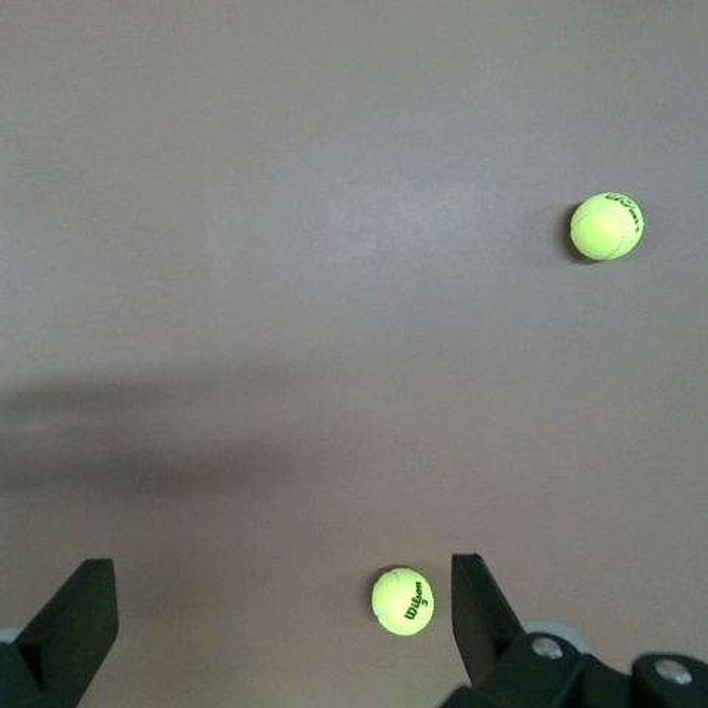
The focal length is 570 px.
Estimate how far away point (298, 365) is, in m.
0.628
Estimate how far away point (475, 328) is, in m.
0.622
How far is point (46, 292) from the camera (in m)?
0.618
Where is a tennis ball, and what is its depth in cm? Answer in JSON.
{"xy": [608, 220], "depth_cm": 55.1}
